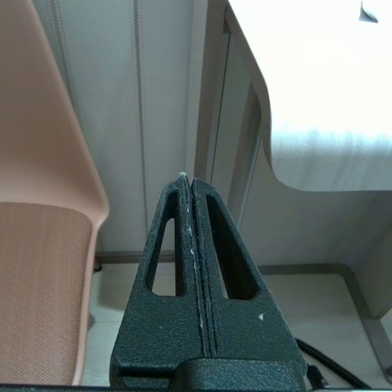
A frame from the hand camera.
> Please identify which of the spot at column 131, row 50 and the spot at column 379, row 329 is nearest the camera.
the spot at column 131, row 50
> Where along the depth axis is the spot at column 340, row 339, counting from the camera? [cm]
approximately 91.2 cm
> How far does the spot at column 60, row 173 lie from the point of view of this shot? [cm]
approximately 52.6 cm
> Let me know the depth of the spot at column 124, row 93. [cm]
approximately 61.2 cm
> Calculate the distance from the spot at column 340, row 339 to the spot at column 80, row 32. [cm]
approximately 89.3 cm
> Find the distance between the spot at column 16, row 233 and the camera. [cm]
approximately 48.6 cm
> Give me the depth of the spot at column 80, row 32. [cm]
approximately 53.1 cm
